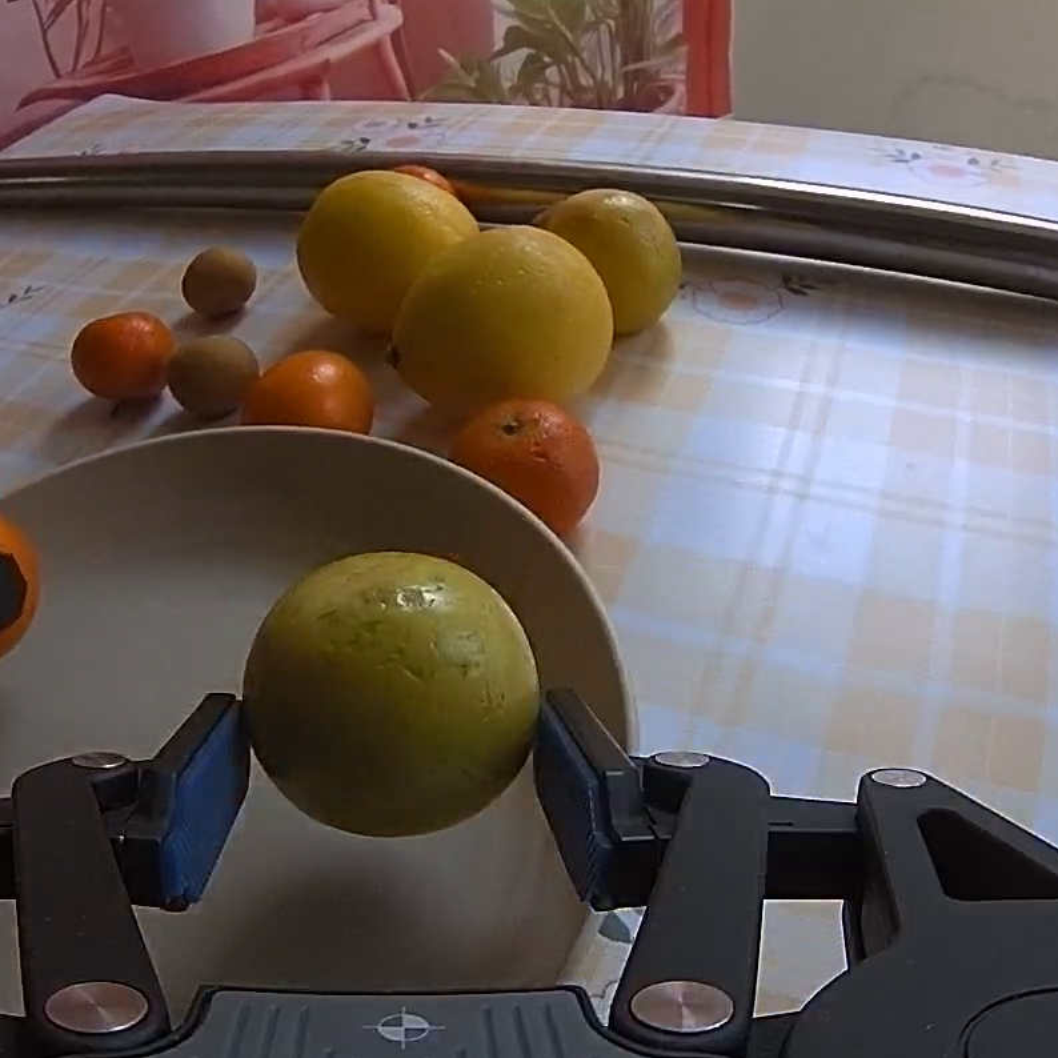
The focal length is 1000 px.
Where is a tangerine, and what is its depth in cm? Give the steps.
Location: (315, 389)
Edge pixels: (252, 384), (373, 394)
Size in the image = sqrt((373 - 252)**2 + (394 - 384)**2) = 121 px
Physical size ~ 3.4 cm
Depth = focal length * physical size / size in the image = 1000 * 3.4 / 121 = 28.1 cm
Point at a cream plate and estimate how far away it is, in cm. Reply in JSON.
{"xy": [167, 546], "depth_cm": 25.9}
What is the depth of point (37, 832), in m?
0.082
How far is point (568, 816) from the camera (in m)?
0.110
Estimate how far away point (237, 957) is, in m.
0.171
